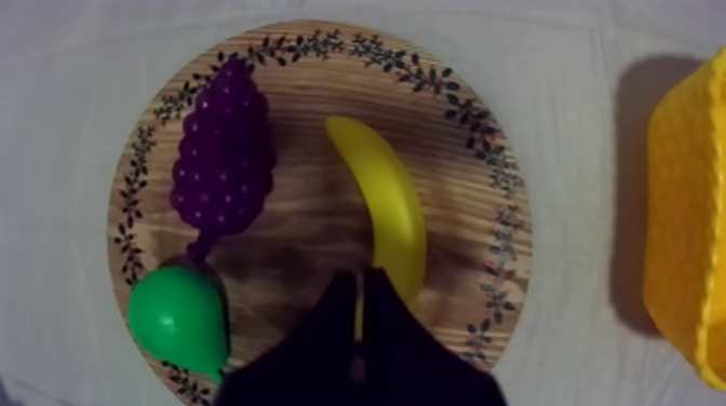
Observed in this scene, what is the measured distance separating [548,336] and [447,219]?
0.370ft

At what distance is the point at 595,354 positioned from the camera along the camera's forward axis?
26.7 cm

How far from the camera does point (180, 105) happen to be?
0.27 m

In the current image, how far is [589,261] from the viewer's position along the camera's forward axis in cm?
26.7

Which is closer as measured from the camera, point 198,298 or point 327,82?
point 198,298

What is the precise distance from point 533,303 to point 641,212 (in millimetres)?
107

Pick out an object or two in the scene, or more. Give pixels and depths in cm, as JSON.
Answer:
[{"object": "banana", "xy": [384, 205], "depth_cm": 23.5}]

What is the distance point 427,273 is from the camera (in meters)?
0.27

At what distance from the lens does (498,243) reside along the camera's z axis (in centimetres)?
25.9

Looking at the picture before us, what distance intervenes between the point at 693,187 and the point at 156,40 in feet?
1.25

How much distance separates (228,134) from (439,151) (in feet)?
0.43

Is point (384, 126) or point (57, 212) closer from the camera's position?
point (384, 126)

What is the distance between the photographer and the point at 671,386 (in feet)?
0.87

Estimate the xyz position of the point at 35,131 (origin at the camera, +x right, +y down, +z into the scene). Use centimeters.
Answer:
(-31.4, -6.8, 29.0)

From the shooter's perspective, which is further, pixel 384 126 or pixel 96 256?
pixel 96 256

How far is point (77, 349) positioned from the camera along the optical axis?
29.2 centimetres

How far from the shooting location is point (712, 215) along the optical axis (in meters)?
0.16

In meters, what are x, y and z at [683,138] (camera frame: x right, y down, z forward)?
(0.181, -0.039, 0.196)
